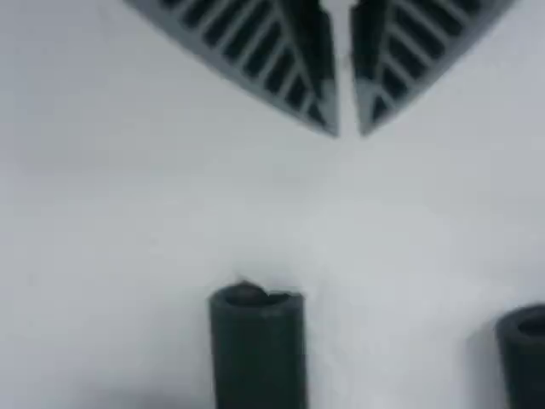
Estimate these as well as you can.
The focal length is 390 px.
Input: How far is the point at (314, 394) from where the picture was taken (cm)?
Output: Somewhere near 14.4 centimetres.
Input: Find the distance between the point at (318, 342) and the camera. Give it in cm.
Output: I'd estimate 14.9 centimetres.
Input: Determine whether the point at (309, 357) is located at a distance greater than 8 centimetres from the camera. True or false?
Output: true
